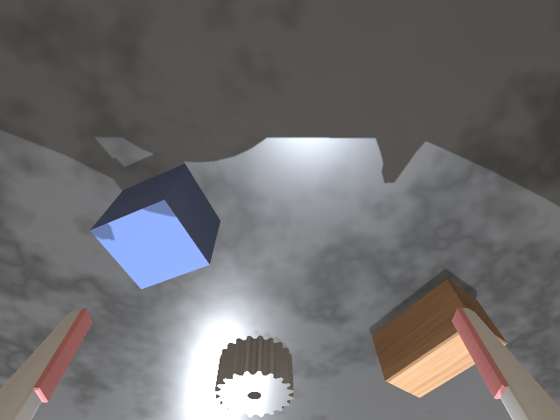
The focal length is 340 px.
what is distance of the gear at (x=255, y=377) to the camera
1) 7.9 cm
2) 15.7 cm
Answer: 2
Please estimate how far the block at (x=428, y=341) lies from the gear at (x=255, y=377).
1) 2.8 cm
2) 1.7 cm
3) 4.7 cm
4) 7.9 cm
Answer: 4
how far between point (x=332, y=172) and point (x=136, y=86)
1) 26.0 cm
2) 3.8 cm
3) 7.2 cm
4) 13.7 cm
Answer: 3
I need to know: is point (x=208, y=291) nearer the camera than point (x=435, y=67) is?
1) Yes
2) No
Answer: 2
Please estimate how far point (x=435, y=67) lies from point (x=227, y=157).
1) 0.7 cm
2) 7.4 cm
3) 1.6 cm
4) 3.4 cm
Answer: 2
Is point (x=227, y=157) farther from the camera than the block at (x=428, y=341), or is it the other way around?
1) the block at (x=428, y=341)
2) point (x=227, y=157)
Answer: 1
